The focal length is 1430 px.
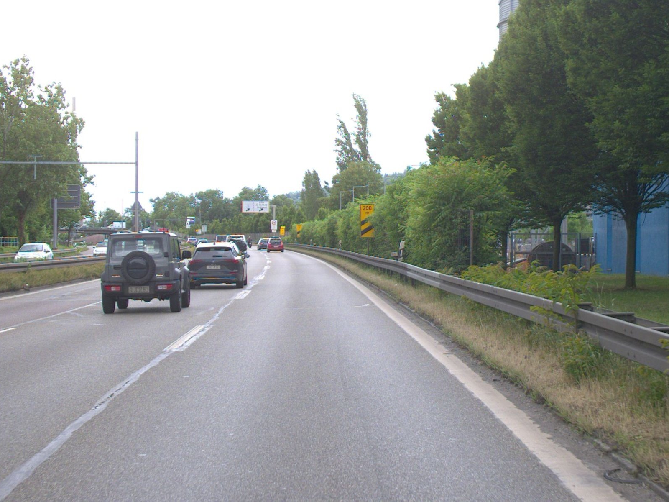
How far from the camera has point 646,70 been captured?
104 feet

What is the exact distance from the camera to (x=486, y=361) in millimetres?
16833

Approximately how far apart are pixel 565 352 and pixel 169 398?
414 cm

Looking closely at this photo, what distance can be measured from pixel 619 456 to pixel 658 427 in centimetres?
73

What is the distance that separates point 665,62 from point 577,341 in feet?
68.8

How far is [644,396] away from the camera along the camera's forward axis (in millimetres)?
11354

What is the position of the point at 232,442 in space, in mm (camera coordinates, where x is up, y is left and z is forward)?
(-1399, 751, 10524)

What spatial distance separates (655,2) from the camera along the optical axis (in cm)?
2907

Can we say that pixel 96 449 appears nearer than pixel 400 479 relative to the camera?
No

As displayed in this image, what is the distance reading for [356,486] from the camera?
8.71 metres

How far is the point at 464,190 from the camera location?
106 feet

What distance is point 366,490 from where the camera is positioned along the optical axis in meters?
8.62

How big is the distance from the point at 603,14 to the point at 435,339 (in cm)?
1324

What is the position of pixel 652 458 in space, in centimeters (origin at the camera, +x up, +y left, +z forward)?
(-129, -199, 901)

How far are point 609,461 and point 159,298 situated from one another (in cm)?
2022

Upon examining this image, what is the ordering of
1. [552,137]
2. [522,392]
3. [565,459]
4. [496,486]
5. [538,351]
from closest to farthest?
[496,486], [565,459], [522,392], [538,351], [552,137]

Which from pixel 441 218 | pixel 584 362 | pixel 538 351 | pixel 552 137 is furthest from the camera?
pixel 552 137

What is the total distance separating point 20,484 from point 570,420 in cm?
434

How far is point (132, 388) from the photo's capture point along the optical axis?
14.6m

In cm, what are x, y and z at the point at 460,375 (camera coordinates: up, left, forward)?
(-133, -134, 1534)

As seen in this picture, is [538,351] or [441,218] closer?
[538,351]

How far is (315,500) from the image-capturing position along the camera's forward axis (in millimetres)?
8270

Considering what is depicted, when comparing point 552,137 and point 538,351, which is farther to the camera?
point 552,137
